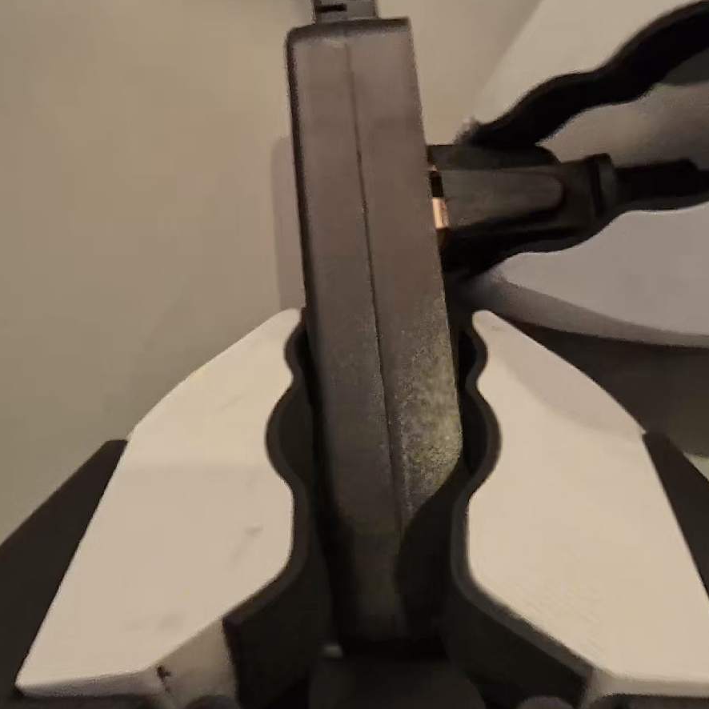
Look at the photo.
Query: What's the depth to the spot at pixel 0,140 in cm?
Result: 16.6
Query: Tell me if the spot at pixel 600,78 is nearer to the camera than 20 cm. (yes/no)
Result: yes
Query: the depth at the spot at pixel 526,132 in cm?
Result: 12.8
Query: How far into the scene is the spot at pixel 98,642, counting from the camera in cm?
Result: 6.8
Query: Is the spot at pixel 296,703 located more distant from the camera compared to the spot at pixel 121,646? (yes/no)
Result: yes
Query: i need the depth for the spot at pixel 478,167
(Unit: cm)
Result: 12.5
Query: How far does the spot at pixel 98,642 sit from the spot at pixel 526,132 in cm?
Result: 11.4
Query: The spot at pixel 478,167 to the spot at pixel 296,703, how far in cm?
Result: 11.4
